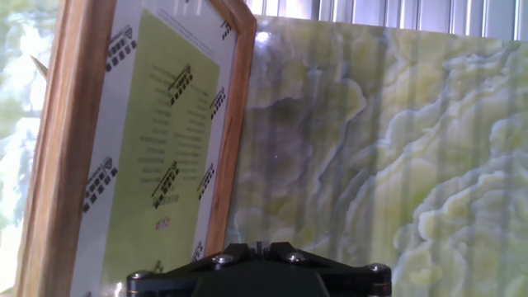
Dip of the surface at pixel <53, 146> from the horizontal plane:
7 degrees
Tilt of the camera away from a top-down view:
2 degrees
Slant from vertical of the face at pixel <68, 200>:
8 degrees
